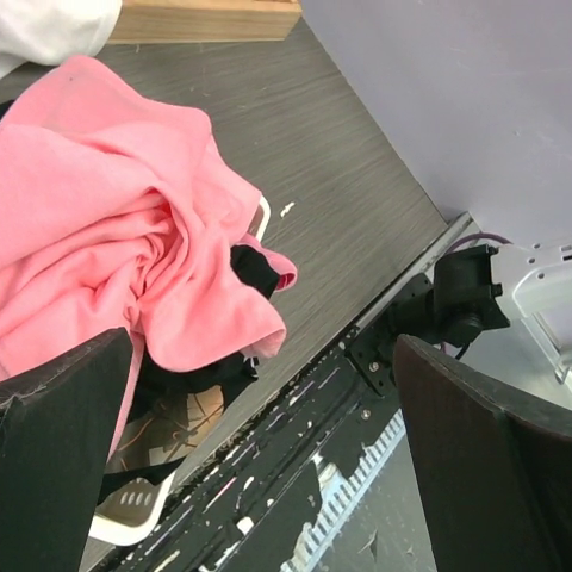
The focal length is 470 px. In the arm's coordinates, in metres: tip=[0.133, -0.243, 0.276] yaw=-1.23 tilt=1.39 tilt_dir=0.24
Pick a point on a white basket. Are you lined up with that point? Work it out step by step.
White basket: pixel (126, 517)
Where the gripper would land if lowered vertically: (83, 446)
Offset right in the image ≈ 0.024 m
Offset up in the image ≈ -0.049 m
Image right, in the arm's axes = (cos(yaw), sin(yaw)) = (cos(-1.23), sin(-1.23)) = (0.334, -0.942)
Image up, in the arm's axes = (-sin(yaw), cos(yaw)) = (0.942, 0.334)
Move = offset right × image right + offset up × image up = 0.024 × (0.334, -0.942) + (-0.049) × (0.942, 0.334) = (-0.038, -0.039) m
New position = tip + move = (0.133, -0.243) + (-0.038, -0.039) = (0.095, -0.282) m
Distance to move = √((-0.038)² + (-0.039)²) = 0.054 m
Lined up (within 0.02 m)? 0.054 ≥ 0.02, so no
